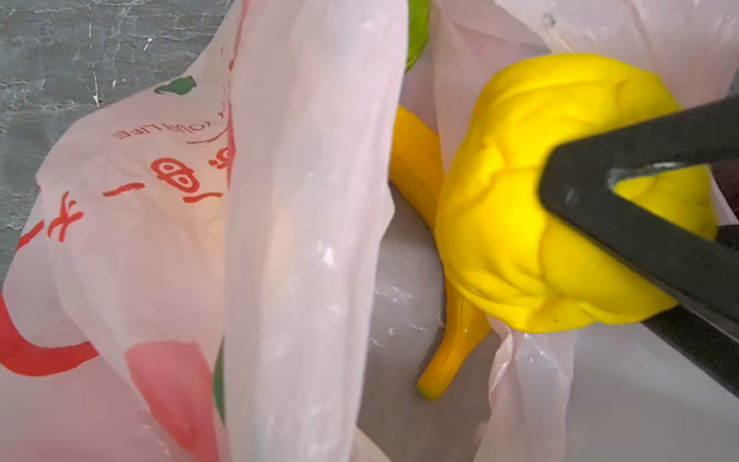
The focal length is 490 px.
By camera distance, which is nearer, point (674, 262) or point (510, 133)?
point (674, 262)

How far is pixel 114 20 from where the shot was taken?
0.248m

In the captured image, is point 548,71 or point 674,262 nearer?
point 674,262

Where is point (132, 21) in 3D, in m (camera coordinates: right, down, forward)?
(-0.132, -0.110, 0.252)

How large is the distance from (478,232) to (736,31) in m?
0.099

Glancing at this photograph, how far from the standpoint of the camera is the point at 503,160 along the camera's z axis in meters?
0.126

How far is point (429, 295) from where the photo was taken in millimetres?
262

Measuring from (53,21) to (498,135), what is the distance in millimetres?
241

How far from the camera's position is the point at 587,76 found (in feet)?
0.436

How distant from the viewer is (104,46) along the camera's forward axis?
241 millimetres

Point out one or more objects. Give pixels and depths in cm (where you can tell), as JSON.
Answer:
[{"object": "banana", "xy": [419, 166]}, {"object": "yellow lumpy fruit", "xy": [504, 204], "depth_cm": 12.5}]

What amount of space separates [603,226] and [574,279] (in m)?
0.019

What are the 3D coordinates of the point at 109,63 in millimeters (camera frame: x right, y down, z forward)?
(-138, -83, 239)

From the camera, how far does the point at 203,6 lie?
27.3 centimetres

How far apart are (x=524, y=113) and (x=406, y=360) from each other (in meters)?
0.146

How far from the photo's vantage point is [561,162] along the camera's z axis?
0.122 meters

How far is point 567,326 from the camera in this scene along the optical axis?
5.58 inches
